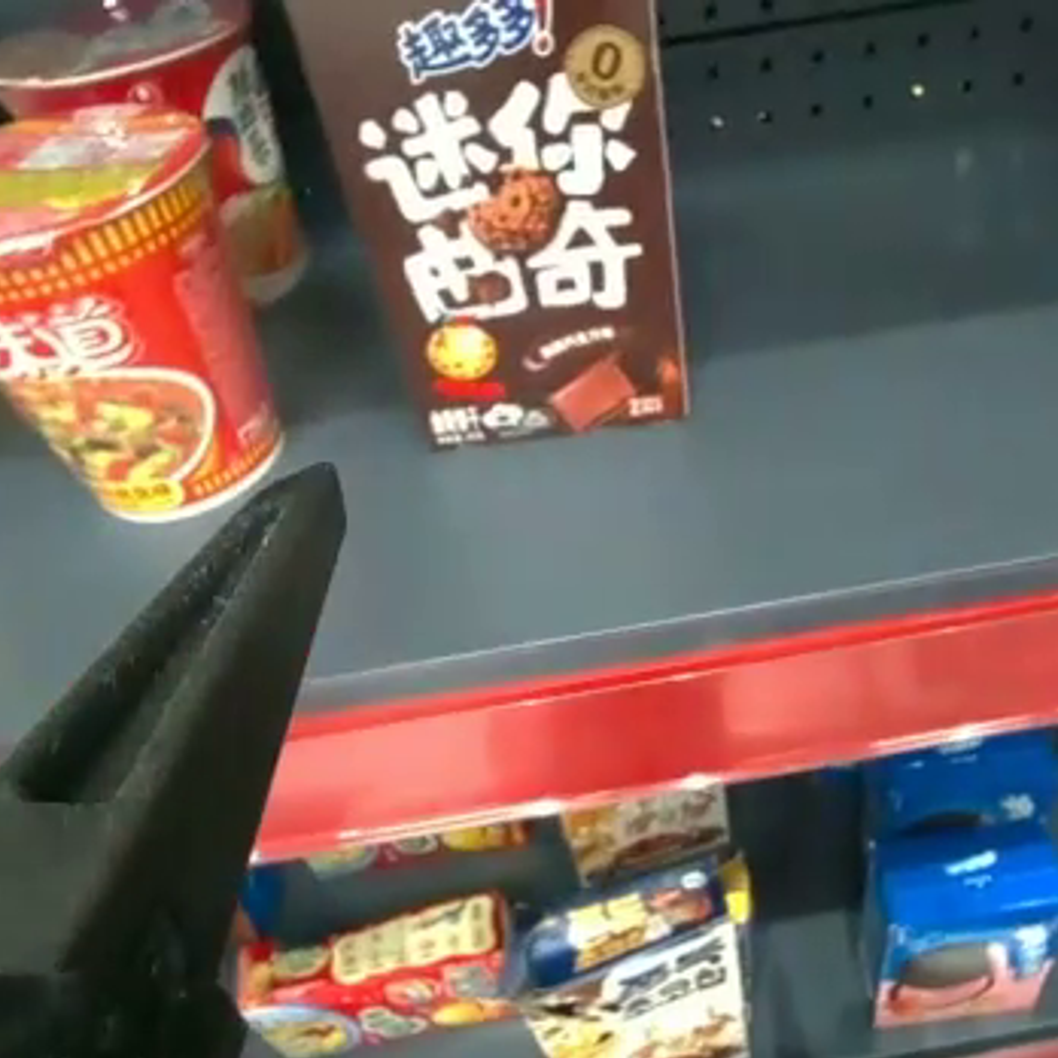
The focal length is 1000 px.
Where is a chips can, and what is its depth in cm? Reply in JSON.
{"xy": [47, 229], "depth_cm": 23.3}
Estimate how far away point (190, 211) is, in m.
0.258
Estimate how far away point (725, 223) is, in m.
0.411
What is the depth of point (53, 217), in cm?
23.6
